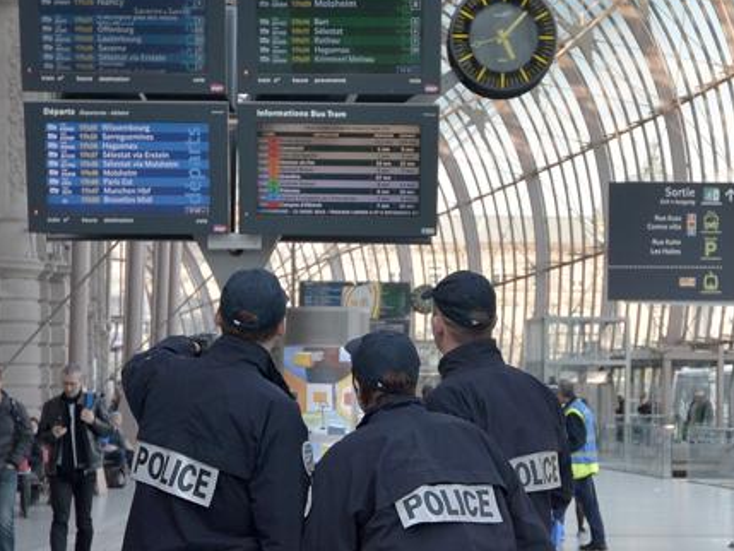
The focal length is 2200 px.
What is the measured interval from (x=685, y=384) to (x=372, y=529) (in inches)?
2039

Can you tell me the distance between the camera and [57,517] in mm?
16165

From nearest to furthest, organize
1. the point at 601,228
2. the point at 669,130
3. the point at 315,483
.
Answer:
the point at 315,483 < the point at 669,130 < the point at 601,228

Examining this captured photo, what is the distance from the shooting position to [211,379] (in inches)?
260

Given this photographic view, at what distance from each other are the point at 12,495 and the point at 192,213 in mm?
4225

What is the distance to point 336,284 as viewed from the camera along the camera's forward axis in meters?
62.4

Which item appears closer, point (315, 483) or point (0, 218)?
point (315, 483)

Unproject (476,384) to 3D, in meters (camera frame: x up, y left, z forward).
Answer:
(-0.36, -0.36, 7.32)

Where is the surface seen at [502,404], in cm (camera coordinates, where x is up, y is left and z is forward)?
(-44, -46, 741)

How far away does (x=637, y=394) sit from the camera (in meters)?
65.2

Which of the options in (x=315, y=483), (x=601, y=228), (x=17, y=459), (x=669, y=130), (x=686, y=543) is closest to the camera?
(x=315, y=483)

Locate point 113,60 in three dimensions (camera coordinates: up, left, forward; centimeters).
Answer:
(118, 140, 1213)

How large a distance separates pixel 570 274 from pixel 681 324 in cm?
1064

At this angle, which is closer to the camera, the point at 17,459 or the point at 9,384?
the point at 17,459

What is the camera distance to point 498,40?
514 inches

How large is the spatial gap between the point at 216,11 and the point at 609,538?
1208 cm

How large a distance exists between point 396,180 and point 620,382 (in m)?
54.9

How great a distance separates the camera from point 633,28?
57879 millimetres

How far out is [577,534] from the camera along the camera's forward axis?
23693mm

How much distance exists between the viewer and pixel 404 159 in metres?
12.3

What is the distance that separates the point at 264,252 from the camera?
12.2 meters

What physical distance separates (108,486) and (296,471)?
2800cm

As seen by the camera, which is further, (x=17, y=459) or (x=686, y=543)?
(x=686, y=543)
